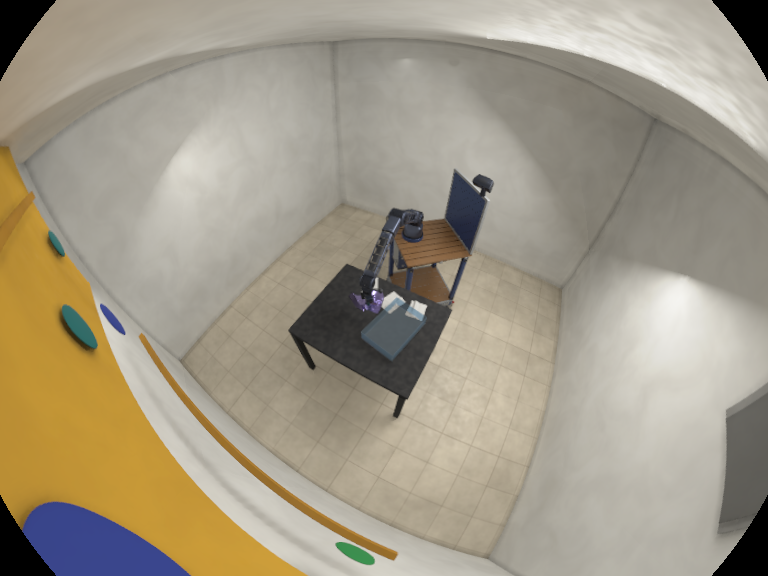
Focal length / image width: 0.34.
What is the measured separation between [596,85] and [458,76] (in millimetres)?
1429

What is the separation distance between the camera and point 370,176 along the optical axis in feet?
11.69

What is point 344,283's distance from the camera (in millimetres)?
2165

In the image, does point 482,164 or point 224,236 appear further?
point 482,164

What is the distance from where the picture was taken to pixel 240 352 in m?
2.46

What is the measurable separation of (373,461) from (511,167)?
10.635 feet

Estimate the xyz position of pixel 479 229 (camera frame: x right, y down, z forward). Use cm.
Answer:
(78.6, -48.2, 203.2)

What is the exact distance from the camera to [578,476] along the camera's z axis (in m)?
1.08

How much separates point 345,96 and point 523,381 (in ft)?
13.11

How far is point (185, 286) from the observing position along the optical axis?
2.15 metres

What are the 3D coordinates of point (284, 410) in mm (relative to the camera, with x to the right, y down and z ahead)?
(-916, 1128, 2123)

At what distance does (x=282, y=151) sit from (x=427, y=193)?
191.8 centimetres

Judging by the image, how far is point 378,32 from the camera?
145.2 cm

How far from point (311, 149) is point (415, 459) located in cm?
364.5

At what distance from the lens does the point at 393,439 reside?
6.597 ft

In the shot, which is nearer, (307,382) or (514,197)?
(307,382)

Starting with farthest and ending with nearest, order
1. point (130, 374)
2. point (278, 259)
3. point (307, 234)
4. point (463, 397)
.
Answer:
point (307, 234) > point (278, 259) > point (463, 397) > point (130, 374)

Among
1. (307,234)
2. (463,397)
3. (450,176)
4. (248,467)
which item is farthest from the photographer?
(307,234)

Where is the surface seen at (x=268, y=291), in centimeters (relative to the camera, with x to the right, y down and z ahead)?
(-140.6, 4.3, 299.2)

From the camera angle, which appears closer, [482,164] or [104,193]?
[104,193]

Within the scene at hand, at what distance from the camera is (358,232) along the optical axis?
371.4 centimetres

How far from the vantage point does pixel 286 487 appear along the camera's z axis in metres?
1.17

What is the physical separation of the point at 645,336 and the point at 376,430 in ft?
7.30
